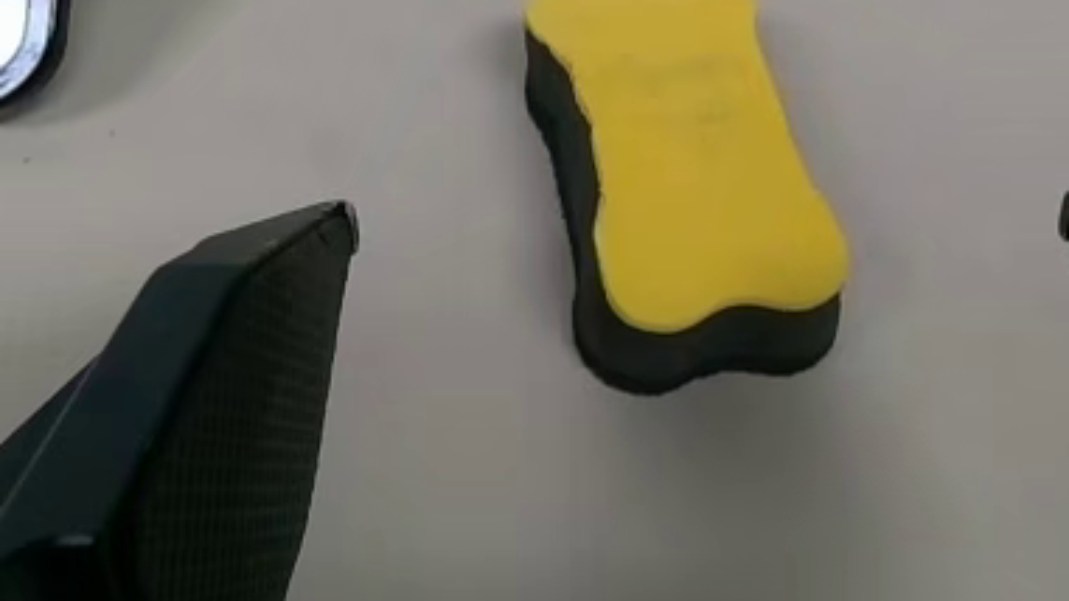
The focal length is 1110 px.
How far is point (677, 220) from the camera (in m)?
0.149
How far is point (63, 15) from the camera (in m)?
0.174
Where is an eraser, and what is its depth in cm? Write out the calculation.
Location: (683, 175)
Endpoints: (562, 198), (799, 150)
Apparent size = sqrt((799 - 562)^2 + (198 - 150)^2) = 242 px
Actual size ≈ 3.5 cm
Depth = focal length * actual size / apparent size = 1110 * 3.5 / 242 = 16.1 cm
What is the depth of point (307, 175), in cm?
17.5
